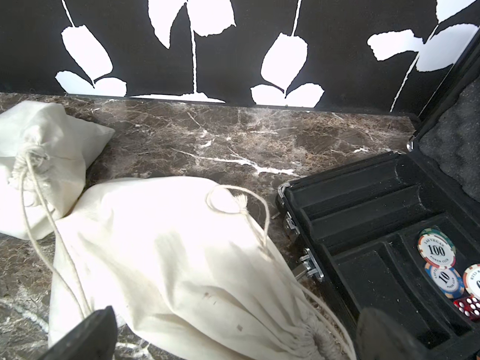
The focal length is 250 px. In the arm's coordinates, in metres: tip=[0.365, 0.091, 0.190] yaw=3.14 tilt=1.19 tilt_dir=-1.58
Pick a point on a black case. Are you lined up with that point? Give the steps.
Black case: at (359, 210)
Going straight down, the gripper lands at: (233, 359)
Offset right in the picture ≈ 0.160 m
Offset up in the picture ≈ 0.158 m
Picture right, in the arm's axes = (cos(yaw), sin(yaw)) = (cos(3.14), sin(3.14)) = (-1.000, 0.002)
Picture up, in the arm's axes = (-sin(yaw), cos(yaw)) = (-0.002, -1.000)
Move = offset right * picture right + offset up * picture up = 0.160 * (-1.000, 0.002) + 0.158 * (-0.002, -1.000) = (-0.160, -0.158) m
New position = tip + move = (0.365, 0.091) + (-0.160, -0.158) = (0.205, -0.067) m
Length of the move = sqrt((-0.160)^2 + (-0.158)^2) = 0.225 m
Lined up (within 0.02 m)? 0.225 >= 0.02, so no
